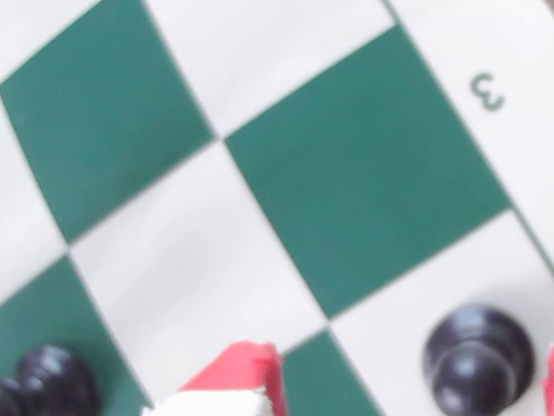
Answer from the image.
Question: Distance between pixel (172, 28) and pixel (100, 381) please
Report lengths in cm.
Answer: That's roughly 6.7 centimetres.

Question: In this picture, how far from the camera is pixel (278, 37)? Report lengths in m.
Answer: The depth is 0.155 metres.

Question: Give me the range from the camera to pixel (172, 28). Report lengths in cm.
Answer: About 16.1 centimetres from the camera.

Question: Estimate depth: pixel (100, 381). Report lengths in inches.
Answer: Around 6.5 inches.

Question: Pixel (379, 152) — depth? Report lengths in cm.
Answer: That's 15.0 centimetres.

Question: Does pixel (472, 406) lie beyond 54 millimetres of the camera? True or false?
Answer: true

